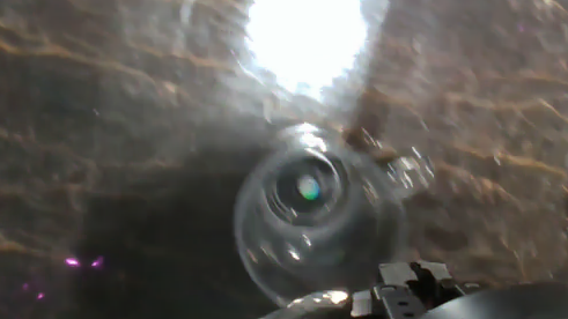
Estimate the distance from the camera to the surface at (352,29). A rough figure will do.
around 39cm

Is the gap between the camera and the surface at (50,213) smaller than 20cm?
nope

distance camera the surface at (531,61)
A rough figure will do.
around 40cm

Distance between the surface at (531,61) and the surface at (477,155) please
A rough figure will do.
around 8cm

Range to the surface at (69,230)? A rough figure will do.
around 40cm

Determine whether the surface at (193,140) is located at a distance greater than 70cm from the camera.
nope

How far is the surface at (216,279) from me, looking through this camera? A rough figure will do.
around 41cm

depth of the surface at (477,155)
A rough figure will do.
around 41cm

